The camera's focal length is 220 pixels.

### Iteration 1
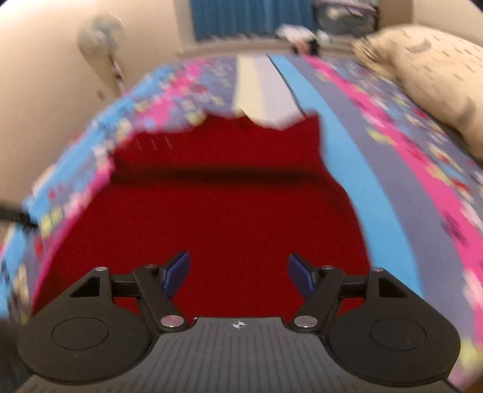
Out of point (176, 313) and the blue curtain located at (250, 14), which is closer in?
Point (176, 313)
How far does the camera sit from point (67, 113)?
1.27 metres
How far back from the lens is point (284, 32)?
1.64 metres
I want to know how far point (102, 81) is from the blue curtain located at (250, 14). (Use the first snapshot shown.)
1.67 metres

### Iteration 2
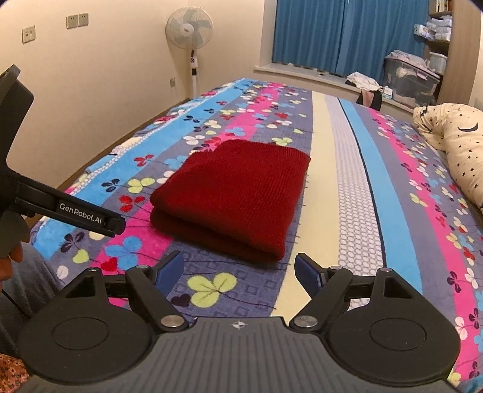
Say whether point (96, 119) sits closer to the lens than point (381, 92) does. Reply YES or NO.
YES
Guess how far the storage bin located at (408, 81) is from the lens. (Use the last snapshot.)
1.47 metres

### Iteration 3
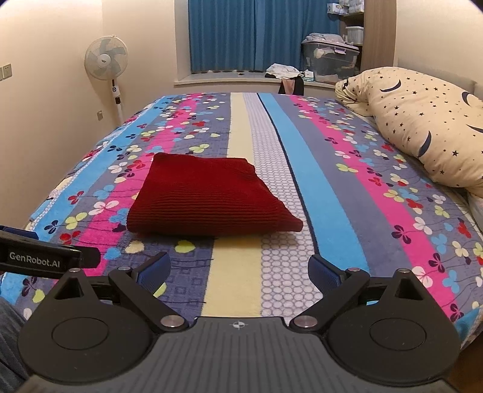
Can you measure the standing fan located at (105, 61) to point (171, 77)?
0.68 metres
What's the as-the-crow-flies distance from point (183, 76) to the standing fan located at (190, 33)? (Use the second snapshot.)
0.54 metres
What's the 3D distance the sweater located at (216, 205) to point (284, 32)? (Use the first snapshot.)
2.09 metres
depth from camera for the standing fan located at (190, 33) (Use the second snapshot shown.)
1.52 metres
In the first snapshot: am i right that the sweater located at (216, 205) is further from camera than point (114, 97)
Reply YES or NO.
NO
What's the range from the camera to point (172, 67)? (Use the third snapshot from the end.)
1.26 metres
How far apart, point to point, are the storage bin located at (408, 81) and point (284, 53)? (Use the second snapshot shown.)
1.44 metres
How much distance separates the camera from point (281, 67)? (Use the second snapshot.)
2.08 metres
